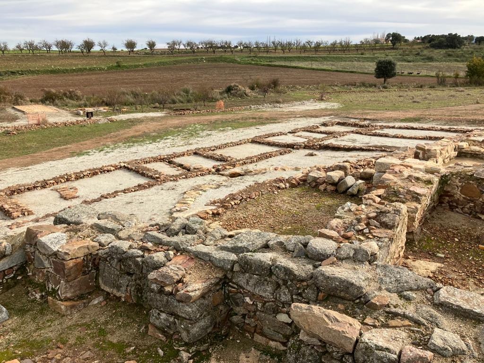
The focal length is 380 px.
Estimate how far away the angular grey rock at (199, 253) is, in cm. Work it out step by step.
Edge pixels: (185, 248), (209, 258)
Actual size ~ 34.8 cm
Size in the image = sqrt((209 - 185)**2 + (258 - 248)**2) = 26 px
Distance from the camera = focal length * actual size / size in the image = 380 * 34.8 / 26 = 508.6 cm
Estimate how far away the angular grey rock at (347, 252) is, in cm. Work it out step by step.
Edge pixels: (336, 251), (355, 251)
Actual size ~ 23.2 cm
Size in the image = 355 - 336 = 19 px
Distance from the camera = focal length * actual size / size in the image = 380 * 23.2 / 19 = 464.0 cm
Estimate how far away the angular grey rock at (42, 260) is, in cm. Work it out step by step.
Edge pixels: (38, 251), (38, 268)
Actual size ~ 25.1 cm
Size in the image = 268 - 251 = 17 px
Distance from the camera = focal length * actual size / size in the image = 380 * 25.1 / 17 = 561.1 cm
